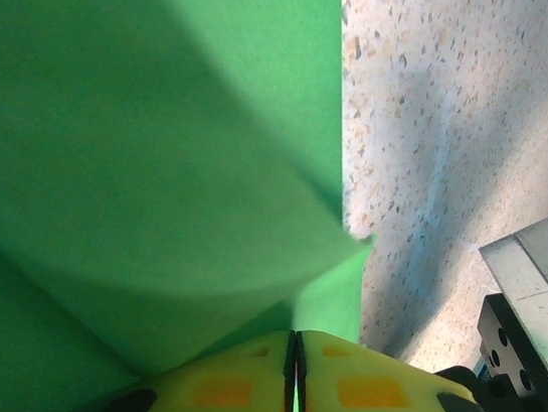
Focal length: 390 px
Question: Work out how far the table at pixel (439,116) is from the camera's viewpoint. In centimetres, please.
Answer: It's 13cm away.

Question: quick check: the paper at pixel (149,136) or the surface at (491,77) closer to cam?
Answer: Closer: the paper at pixel (149,136)

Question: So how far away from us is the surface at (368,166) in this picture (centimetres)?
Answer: I'd estimate 10cm.

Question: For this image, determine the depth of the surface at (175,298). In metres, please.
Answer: Close to 0.07m.

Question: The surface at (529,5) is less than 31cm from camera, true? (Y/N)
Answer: Y

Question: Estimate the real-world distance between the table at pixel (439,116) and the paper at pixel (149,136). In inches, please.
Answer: Around 4in, point to point.

